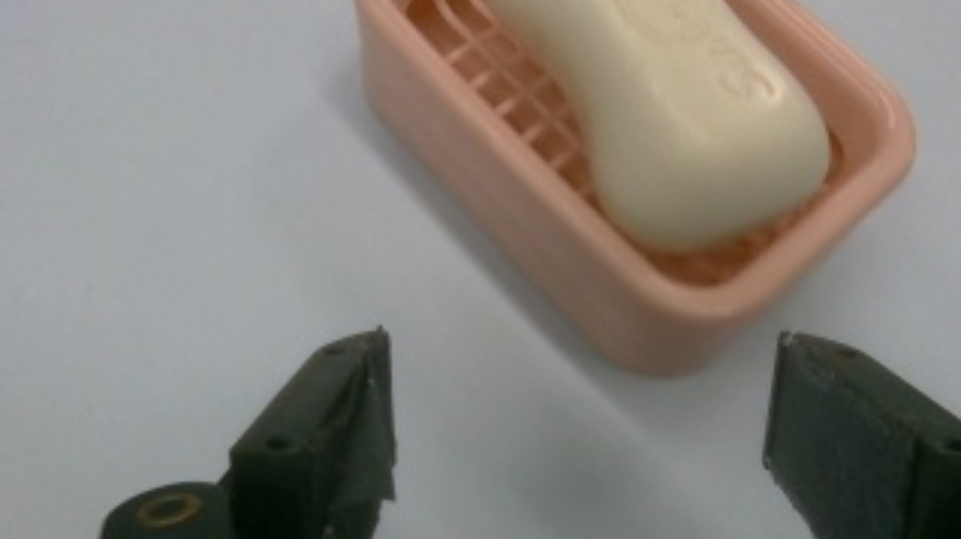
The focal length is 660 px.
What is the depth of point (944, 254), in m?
0.17
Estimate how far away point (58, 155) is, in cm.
16.1
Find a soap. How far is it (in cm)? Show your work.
Location: (667, 106)
Opposite edges: (579, 123), (746, 26)
Size in pixels = √((746 - 579)² + (123 - 26)²) = 193 px
Actual size ≈ 3.9 cm
Depth = focal length × actual size / size in pixels = 660 × 3.9 / 193 = 13.3 cm
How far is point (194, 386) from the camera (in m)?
0.15
